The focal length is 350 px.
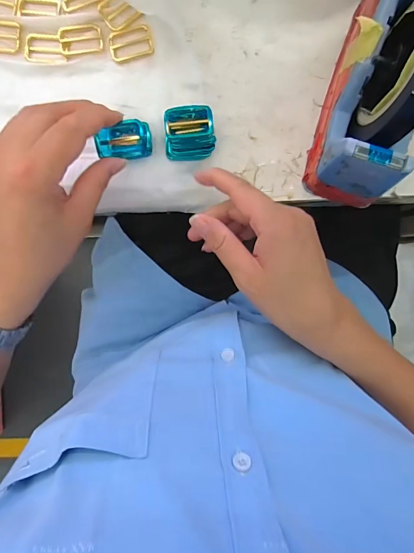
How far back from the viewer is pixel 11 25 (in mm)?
353

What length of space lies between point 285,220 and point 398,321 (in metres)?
0.732

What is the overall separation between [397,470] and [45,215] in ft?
0.954

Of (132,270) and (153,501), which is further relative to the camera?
(132,270)

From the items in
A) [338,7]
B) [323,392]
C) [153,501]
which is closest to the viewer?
[153,501]

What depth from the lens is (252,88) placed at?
0.350 m

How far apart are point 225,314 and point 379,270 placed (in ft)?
1.008

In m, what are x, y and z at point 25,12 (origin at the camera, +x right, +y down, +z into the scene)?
(-0.187, -0.271, 0.353)

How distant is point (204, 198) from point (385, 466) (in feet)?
0.856

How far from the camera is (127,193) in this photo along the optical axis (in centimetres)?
34.1

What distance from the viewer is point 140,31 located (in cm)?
34.7

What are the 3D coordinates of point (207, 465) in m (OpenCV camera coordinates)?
(0.001, 0.107, 0.201)

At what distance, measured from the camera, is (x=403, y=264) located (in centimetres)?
82.2

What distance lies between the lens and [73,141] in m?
0.249

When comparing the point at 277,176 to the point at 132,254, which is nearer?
the point at 277,176

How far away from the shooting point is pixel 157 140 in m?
0.359

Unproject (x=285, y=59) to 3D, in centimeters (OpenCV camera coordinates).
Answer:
(8.0, -22.1, 34.9)

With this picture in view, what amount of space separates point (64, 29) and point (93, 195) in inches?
7.97

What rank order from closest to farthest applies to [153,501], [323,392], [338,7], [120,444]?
1. [153,501]
2. [120,444]
3. [323,392]
4. [338,7]

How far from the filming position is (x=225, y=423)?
0.754 ft

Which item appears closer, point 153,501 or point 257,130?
point 153,501

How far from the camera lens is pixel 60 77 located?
35.3cm

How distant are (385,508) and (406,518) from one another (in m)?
0.011
